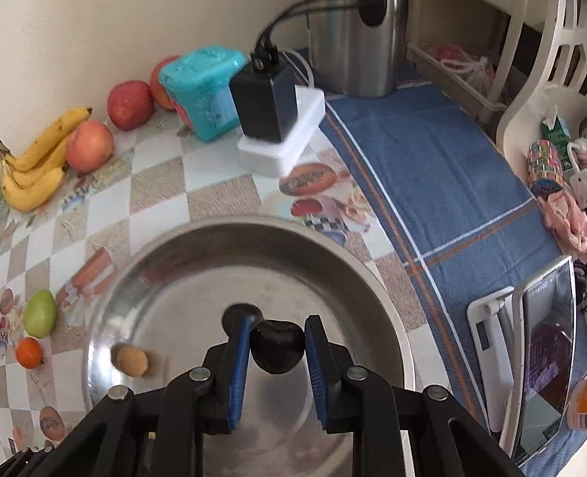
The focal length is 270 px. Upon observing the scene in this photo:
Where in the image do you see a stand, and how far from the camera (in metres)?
(493,362), 0.146 metres

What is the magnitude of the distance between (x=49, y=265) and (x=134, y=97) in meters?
0.239

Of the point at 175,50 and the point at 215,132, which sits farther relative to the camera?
the point at 175,50

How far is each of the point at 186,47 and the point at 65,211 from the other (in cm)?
29.6

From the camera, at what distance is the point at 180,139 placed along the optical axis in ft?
0.923

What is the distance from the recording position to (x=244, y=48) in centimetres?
34.6

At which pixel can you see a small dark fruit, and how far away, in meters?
(277,347), 0.110 meters

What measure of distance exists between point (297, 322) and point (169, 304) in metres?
0.101

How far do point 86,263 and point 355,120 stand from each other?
0.325 metres

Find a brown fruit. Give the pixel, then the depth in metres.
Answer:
(130, 361), 0.154 metres

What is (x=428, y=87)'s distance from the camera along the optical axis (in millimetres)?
307

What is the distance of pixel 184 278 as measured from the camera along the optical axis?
0.644ft

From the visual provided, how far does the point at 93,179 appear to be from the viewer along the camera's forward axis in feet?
0.888

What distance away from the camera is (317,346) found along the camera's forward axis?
95mm

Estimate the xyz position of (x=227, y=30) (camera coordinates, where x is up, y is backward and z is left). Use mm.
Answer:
(322, -311, 93)

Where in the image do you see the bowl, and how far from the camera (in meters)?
(363, 269), 0.161 meters

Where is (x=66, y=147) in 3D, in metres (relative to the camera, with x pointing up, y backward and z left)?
(0.127, -0.244, 0.292)

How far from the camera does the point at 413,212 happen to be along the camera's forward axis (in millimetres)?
214

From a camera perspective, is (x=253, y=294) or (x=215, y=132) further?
(x=215, y=132)

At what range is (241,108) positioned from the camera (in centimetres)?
19.3

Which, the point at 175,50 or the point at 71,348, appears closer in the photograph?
the point at 71,348
